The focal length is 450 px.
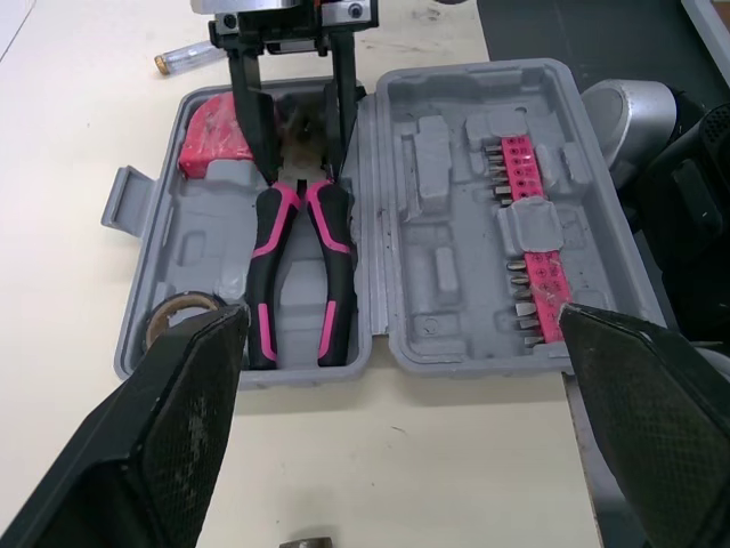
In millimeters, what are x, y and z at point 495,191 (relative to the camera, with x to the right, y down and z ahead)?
(68, -46, 241)

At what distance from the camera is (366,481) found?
198 millimetres

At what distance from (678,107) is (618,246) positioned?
22.2 cm

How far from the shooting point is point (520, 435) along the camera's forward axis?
0.200 metres

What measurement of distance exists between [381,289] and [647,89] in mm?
302

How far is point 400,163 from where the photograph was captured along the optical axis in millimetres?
254

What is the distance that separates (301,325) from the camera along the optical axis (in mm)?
224

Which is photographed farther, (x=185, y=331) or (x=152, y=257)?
(x=152, y=257)

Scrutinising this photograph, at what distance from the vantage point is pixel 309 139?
0.271 metres

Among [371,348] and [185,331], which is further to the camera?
[371,348]

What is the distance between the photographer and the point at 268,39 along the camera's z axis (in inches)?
8.30

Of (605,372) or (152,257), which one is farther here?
(152,257)

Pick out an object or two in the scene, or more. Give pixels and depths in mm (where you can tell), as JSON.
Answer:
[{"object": "red tape measure", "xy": [211, 130], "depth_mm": 272}, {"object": "tape roll", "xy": [181, 314]}]

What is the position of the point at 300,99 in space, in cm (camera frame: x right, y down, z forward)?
(-4.3, -11.2, 28.1)

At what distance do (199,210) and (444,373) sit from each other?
0.558ft

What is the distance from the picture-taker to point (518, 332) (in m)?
0.210

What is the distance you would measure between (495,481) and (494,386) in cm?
4.1

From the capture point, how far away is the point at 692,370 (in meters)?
0.065
